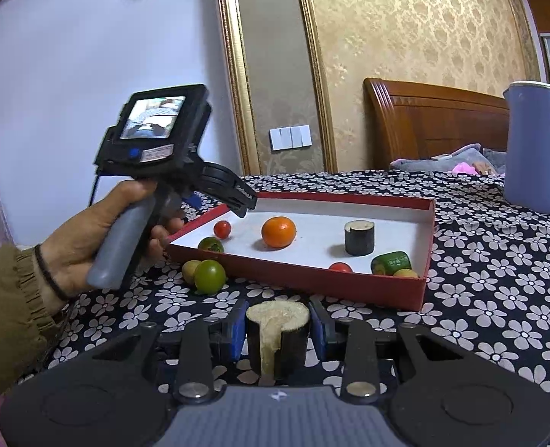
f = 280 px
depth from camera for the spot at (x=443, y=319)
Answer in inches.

The spot at (x=443, y=319) sits about 7 inches away.

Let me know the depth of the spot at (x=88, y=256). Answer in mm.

Close to 208 millimeters.

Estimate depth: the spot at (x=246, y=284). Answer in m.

Its depth is about 0.29 meters.

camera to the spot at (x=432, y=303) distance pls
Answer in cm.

Maybe 21 centimeters.

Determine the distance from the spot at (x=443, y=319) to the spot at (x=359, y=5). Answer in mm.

approx 1542 millimeters

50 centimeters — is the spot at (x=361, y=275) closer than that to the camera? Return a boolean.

True

